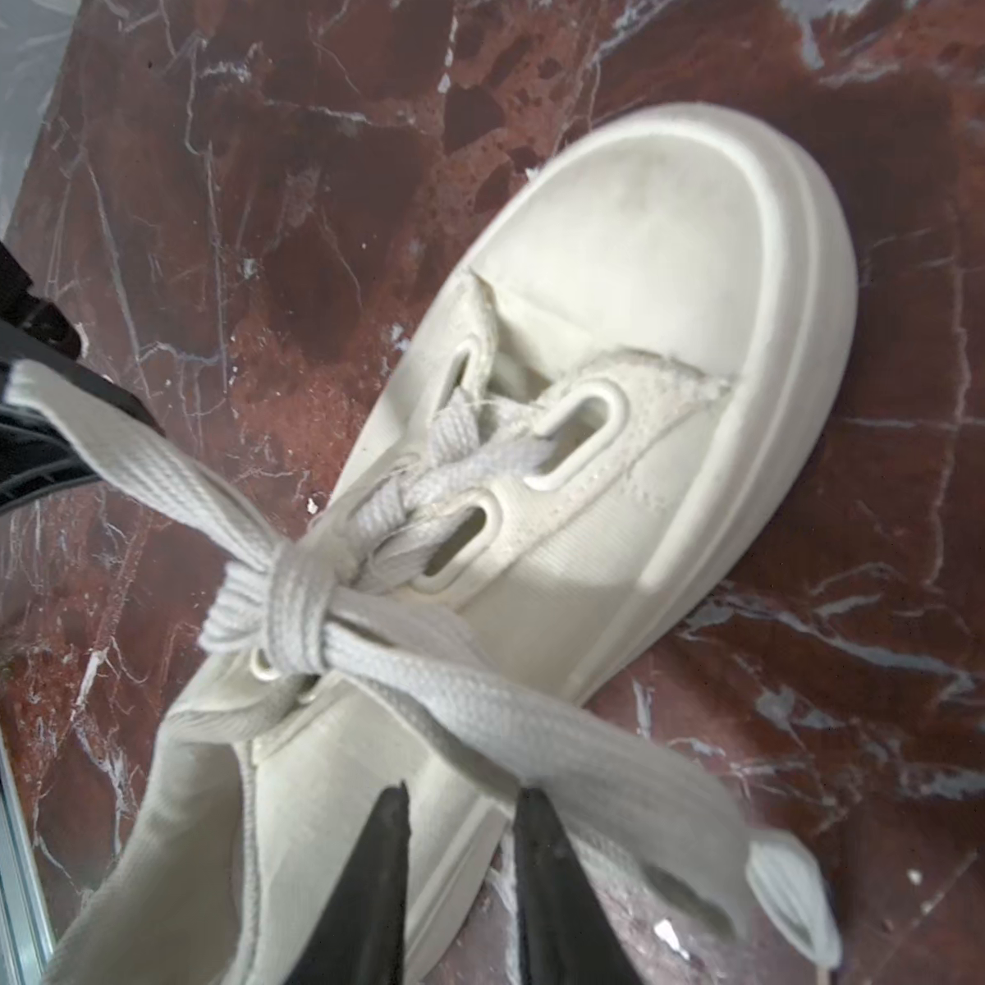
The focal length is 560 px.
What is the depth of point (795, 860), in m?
0.120
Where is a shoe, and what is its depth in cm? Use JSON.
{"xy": [597, 419], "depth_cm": 10.8}
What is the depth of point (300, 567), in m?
0.108
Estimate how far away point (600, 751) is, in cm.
8.6
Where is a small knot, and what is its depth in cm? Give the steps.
Pixel: (302, 579)
Edges: (266, 605), (326, 613)
Size in pixels = √((326 - 266)² + (613 - 605)²) = 61 px
True size ≈ 1.2 cm
Distance from the camera = focal length × true size / size in pixels = 560 × 1.2 / 61 = 11.0 cm
